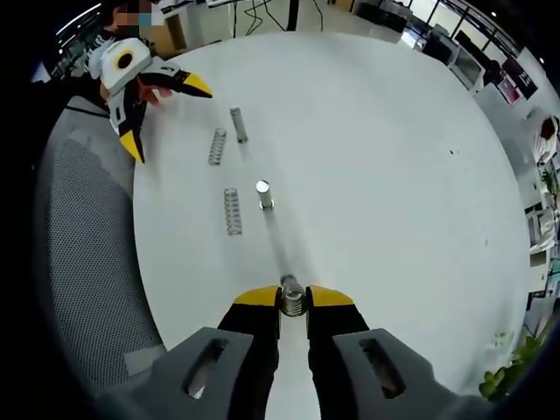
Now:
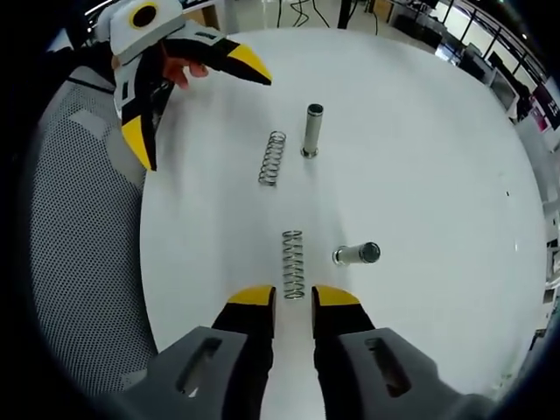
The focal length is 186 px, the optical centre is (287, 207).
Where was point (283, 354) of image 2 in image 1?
[235, 282]
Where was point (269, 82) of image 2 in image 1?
[211, 96]
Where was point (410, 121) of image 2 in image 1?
[332, 102]
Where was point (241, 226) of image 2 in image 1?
[200, 192]
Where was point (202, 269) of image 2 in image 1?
[177, 225]
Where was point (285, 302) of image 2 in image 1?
[231, 239]
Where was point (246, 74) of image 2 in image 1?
[196, 93]
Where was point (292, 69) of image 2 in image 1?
[236, 77]
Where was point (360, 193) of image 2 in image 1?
[280, 161]
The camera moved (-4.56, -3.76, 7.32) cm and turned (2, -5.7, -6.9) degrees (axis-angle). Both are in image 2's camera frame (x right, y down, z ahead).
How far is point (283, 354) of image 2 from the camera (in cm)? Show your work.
Match in image 1: (235, 282)
Lens distortion: too large to triangulate
Estimated depth ~ 11.7 cm
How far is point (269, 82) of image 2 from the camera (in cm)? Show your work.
Match in image 1: (211, 96)
Lens distortion: too large to triangulate
Estimated depth ~ 12.9 cm
